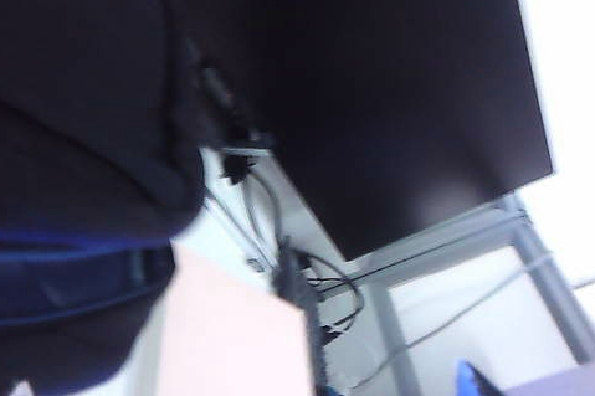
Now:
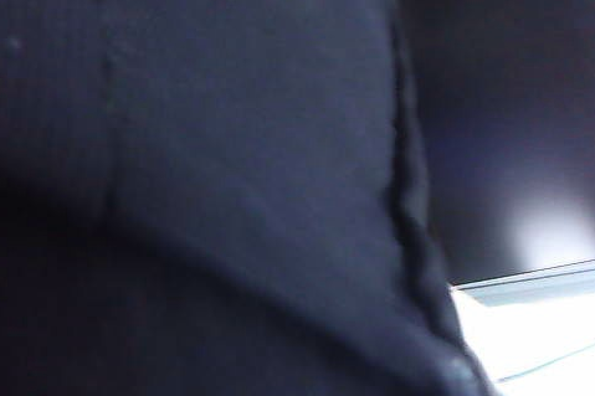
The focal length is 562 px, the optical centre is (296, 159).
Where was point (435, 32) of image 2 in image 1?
[267, 29]
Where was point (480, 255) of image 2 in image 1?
[366, 223]
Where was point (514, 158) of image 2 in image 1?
[365, 128]
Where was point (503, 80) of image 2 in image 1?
[334, 61]
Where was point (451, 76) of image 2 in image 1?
[292, 64]
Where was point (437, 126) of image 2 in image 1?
[294, 109]
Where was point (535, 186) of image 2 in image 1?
[391, 151]
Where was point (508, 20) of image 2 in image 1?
[322, 11]
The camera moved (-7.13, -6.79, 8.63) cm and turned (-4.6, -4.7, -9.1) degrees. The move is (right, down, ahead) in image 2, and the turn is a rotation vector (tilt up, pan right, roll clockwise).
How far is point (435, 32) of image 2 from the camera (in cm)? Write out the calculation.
In image 1: (267, 29)
Lens distortion: small
Corrected for the turn = (267, 29) rotated by (4.6, 4.7, 9.1) degrees = (338, -19)
Parallax in x = 338 - 435 = -97 px
Pixels from centre = 338 - 296 = 42 px
Depth = (focal length * move right - pixels from centre * move ahead) / parallax = (562 * (-7.13) - 42 * 8.63) / (-97) = (-4007.06 - 362.46) / (-97) = -4369.52 / (-97) = 45.0 cm
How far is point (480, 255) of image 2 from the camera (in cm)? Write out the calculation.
In image 1: (366, 223)
Lens distortion: small
Corrected for the turn = (366, 223) rotated by (4.6, 4.7, 9.1) degrees = (405, 192)
Parallax in x = 405 - 480 = -75 px
Pixels from centre = 405 - 296 = 109 px
Depth = (focal length * move right - pixels from centre * move ahead) / parallax = (562 * (-7.13) - 109 * 8.63) / (-75) = (-4007.06 - 940.67) / (-75) = -4947.73 / (-75) = 66.0 cm
